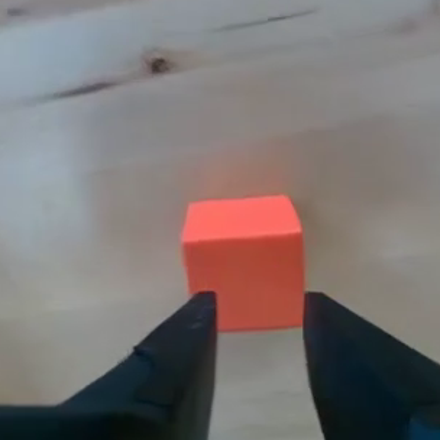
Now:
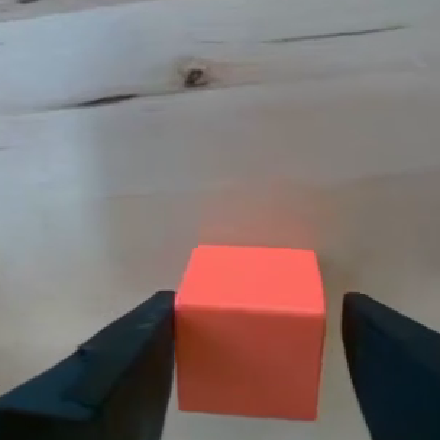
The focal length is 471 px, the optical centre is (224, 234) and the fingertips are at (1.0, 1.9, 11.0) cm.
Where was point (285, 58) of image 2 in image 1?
[230, 43]
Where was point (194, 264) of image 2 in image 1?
[191, 217]
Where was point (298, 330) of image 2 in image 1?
[282, 248]
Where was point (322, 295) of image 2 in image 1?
[298, 220]
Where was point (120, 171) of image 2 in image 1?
[104, 149]
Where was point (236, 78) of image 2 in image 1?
[193, 63]
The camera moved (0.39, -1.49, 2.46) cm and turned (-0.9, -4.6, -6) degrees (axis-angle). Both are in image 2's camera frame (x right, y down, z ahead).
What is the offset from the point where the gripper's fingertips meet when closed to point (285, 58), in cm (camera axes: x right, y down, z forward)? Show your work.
Match in image 1: (230, 43)
Lens distortion: small
Corrected for the turn = (230, 43) rotated by (0.9, 4.6, 6) degrees = (289, 37)
Shift in y = 37 - 58 = -21 px
Pixels from centre = 37 - 234 = -197 px
Depth = (focal length * move down - pixels from centre * move ahead) / shift = (471 * (-1.49) - (-197) * 2.46) / (-21) = (-701.79 - (-484.62)) / (-21) = -217.17 / (-21) = 10.3 cm
Right of the camera = (x - centre x) * depth / focal length = (285 - 224) * 10.3 / 471 = 1.3 cm
Down from the camera = (y - centre y) * depth / focal length = (58 - 234) * 10.3 / 471 = -3.8 cm
From the fingertips = (right, down, depth) - fingertips = (1.3, -3.8, 10.3) - (1.0, 1.9, 11.0) = (0.3, -5.7, -0.7) cm
Between the fingers? no
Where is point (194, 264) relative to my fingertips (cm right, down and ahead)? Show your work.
Match in image 1: (191, 217)
Lens distortion: small
Corrected for the turn = (191, 217) rotated by (0.9, 4.6, 6) degrees = (231, 208)
Shift in y = 208 - 264 = -56 px
Pixels from centre = 208 - 234 = -26 px
Depth = (focal length * move down - pixels from centre * move ahead) / shift = (471 * (-1.49) - (-26) * 2.46) / (-56) = (-701.79 - (-63.96)) / (-56) = -637.83 / (-56) = 11.4 cm
Right of the camera = (x - centre x) * depth / focal length = (194 - 224) * 11.4 / 471 = -0.7 cm
Down from the camera = (y - centre y) * depth / focal length = (264 - 234) * 11.4 / 471 = 0.7 cm
From the fingertips = (right, down, depth) - fingertips = (-0.7, 0.7, 11.4) - (1.0, 1.9, 11.0) = (-1.7, -1.2, 0.4) cm
Between the fingers? maybe
